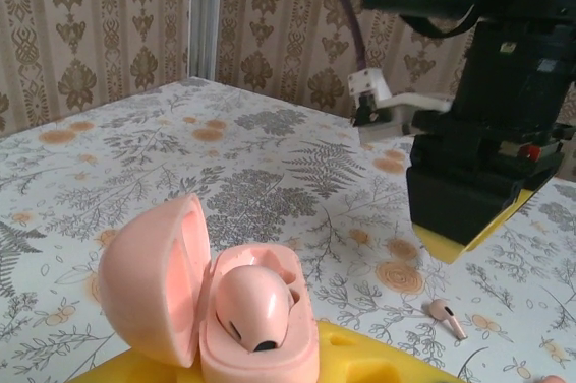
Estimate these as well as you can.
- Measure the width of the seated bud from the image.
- Approximately 1.3 centimetres.
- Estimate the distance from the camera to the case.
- Approximately 5.8 centimetres.
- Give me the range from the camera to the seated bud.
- Approximately 6.3 centimetres.
